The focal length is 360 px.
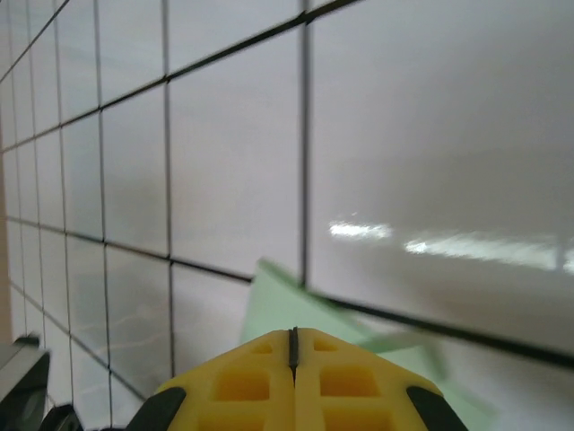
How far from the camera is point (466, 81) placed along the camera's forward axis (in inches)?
3.57

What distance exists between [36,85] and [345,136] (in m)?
0.413

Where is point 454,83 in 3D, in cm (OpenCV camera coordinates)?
(4.4, -3.6, 9.3)

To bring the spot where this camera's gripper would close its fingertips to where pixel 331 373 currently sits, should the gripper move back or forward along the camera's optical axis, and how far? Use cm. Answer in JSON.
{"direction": "back", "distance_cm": 2.3}

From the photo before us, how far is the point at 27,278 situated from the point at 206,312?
42.0 centimetres

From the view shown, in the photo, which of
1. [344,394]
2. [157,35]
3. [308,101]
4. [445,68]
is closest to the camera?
[344,394]

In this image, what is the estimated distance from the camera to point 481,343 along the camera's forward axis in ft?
0.301

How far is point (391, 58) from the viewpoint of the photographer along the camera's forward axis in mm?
104

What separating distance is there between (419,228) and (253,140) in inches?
3.07

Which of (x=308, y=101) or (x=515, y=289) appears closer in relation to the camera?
(x=515, y=289)

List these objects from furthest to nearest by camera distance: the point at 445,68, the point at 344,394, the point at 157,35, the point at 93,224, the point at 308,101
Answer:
1. the point at 93,224
2. the point at 157,35
3. the point at 308,101
4. the point at 445,68
5. the point at 344,394

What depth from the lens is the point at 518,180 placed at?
8.4cm

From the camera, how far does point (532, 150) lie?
0.269ft

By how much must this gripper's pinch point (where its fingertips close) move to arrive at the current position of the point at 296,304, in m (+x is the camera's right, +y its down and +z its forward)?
(0.002, -0.002, 0.043)

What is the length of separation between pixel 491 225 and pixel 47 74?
41.8cm

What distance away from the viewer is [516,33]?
83 millimetres

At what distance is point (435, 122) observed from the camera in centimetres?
9.7

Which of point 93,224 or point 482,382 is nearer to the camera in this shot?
point 482,382

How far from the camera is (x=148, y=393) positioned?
0.753 feet

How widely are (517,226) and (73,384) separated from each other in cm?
40.3

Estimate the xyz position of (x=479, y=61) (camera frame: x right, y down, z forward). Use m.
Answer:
(0.049, -0.040, 0.088)

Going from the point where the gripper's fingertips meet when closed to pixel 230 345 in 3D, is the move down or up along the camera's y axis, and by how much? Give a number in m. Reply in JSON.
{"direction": "down", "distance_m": 0.025}

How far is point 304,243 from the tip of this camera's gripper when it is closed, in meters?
0.046

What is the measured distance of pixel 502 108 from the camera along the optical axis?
3.37 inches

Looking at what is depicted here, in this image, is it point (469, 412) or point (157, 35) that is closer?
point (469, 412)

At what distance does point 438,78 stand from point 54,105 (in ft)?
1.209

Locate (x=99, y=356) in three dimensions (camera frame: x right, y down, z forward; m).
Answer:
(-0.155, 0.113, 0.290)
